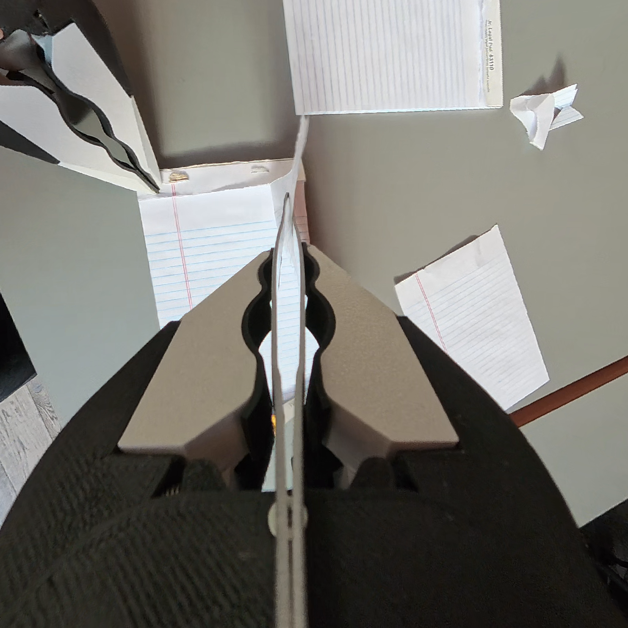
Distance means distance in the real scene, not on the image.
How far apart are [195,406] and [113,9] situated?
0.295m

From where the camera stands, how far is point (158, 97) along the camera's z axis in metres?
0.229

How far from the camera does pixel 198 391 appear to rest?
75 millimetres

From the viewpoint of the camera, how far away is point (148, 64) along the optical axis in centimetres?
22.3

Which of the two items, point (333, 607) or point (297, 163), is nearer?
point (333, 607)

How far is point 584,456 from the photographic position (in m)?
0.434

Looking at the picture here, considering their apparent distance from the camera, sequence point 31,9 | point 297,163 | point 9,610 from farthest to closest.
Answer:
point 297,163 → point 31,9 → point 9,610

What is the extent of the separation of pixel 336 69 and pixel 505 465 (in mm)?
302

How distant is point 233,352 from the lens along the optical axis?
8.4cm

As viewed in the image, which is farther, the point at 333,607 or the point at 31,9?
the point at 31,9

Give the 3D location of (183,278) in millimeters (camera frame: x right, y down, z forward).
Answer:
(-104, -30, 258)

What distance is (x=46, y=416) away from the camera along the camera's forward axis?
115.7cm

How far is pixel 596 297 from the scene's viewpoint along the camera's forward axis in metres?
0.397

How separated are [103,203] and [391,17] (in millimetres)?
279

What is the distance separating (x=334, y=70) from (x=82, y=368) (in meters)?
0.307

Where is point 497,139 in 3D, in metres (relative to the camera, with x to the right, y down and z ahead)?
(0.174, -0.171, 0.323)

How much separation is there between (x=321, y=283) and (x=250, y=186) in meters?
0.183

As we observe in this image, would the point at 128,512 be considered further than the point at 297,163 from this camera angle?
No

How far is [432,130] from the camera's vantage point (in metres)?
0.301

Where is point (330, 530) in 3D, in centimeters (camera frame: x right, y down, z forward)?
(0.2, 3.0, 5.3)

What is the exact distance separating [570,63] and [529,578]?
18.16 inches

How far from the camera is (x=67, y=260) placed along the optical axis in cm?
23.3

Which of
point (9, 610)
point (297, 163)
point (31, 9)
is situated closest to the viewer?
point (9, 610)
